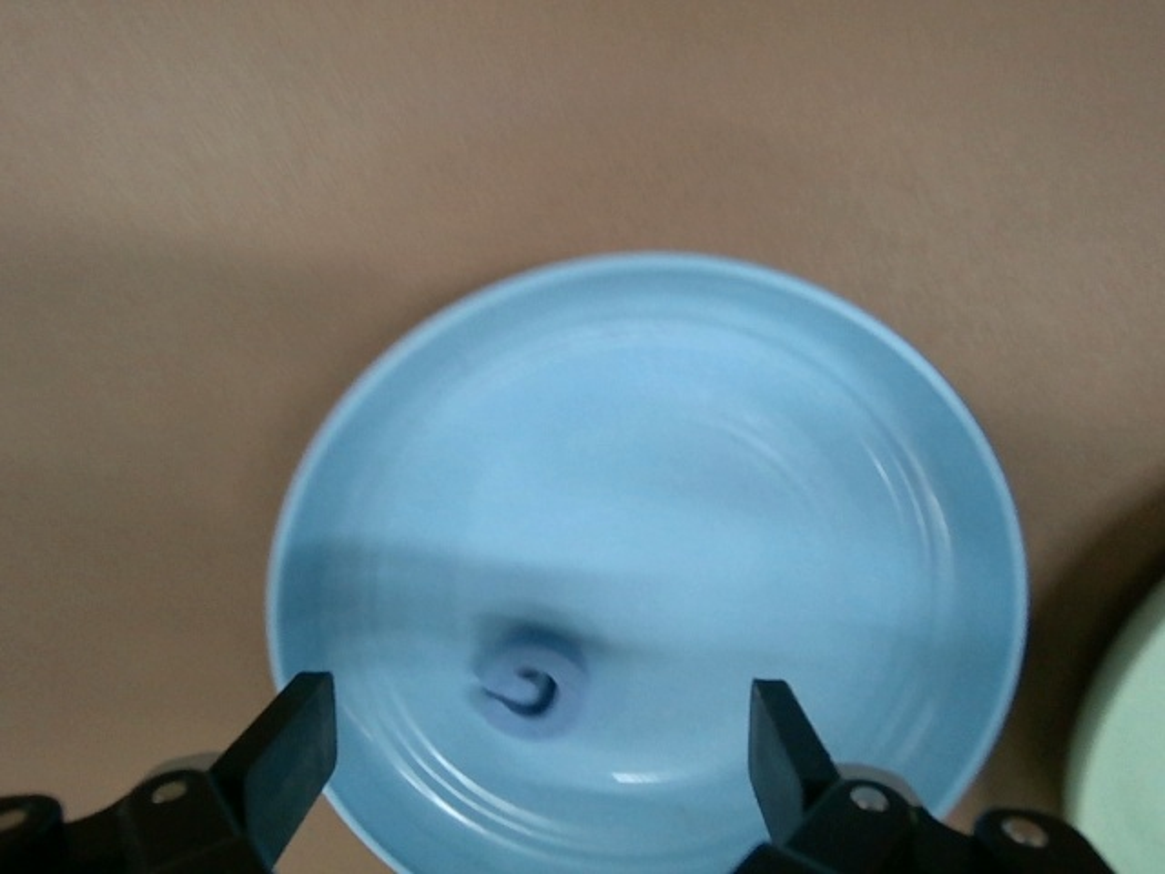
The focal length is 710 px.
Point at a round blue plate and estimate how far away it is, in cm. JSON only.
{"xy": [641, 483], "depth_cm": 19.7}
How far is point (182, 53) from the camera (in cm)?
17.5
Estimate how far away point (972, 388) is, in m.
0.197
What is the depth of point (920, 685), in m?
0.203
